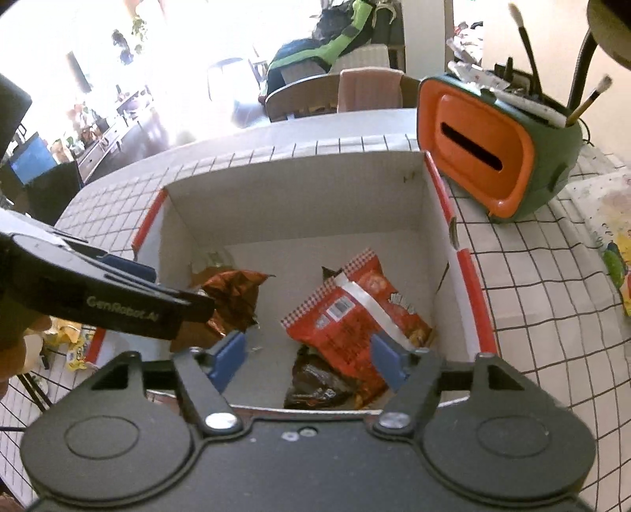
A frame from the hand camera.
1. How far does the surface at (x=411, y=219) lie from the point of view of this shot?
12.0 inches.
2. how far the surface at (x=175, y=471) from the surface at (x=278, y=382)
8.7 inches.
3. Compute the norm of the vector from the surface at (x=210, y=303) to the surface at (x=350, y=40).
72.4 inches.
